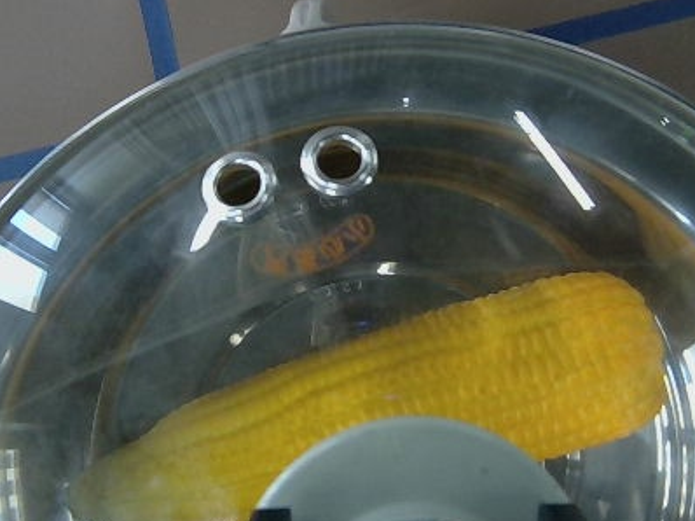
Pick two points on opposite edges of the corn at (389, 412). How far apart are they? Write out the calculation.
Physical size ≈ 17.0 cm
Edge pixels: (70, 504), (660, 335)
Size in the image = √((660 - 70)² + (504 - 335)²) = 614 px
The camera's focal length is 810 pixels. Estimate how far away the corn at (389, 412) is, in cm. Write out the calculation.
Distance from the camera = focal length · physical size / size in the image = 810 · 17.0 / 614 = 22.4 cm
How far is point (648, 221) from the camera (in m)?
0.206
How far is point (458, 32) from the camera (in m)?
0.183
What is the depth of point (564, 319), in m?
0.224
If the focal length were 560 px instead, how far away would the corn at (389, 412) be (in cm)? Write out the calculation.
Distance from the camera = focal length · physical size / size in the image = 560 · 17.0 / 614 = 15.5 cm
